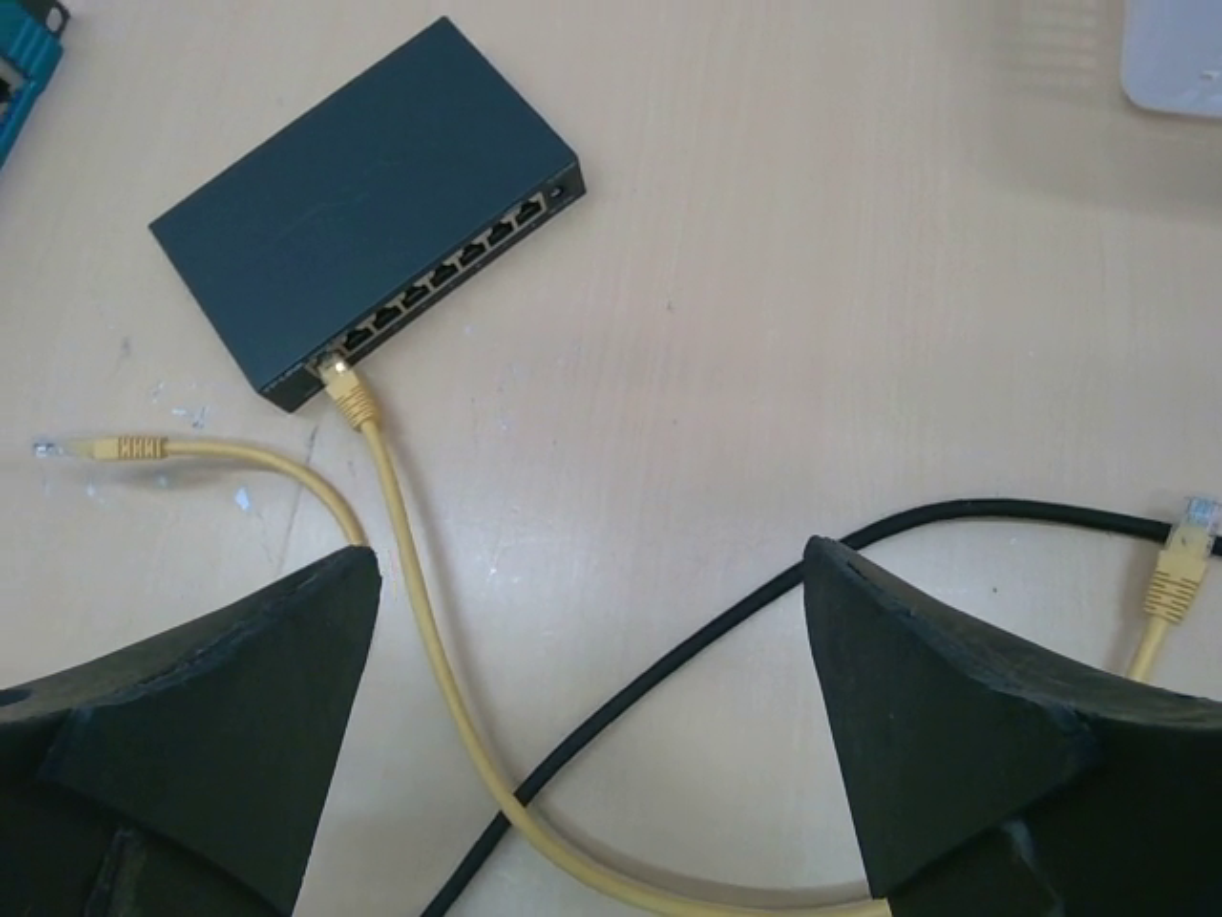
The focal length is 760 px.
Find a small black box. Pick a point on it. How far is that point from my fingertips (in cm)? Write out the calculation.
Where the fingertips would meet: at (588, 562), depth ~ 14.9 cm
Small black box: at (340, 228), depth ~ 30.3 cm
Forward = object depth - fingertip depth = 30.3 - 14.9 = 15.4 cm
Right of the fingertips ~ -10.5 cm
Down from the fingertips ~ -11.4 cm
Distance = sqrt(forward**2 + right**2 + down**2) = sqrt(15.4**2 + (-10.5)**2 + (-11.4)**2) = 21.8 cm
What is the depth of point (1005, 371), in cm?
28.4
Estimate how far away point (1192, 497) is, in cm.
26.4
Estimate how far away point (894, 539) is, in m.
0.272
